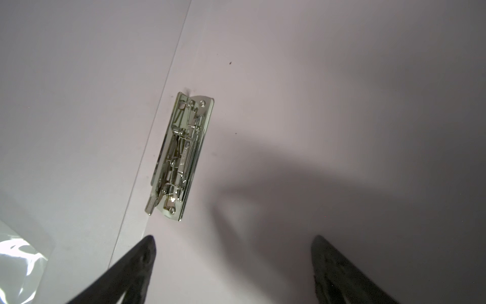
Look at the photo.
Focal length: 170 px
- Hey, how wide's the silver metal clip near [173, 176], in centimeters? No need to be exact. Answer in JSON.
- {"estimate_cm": 4}
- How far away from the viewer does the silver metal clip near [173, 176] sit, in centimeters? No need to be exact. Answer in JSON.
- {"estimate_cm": 15}
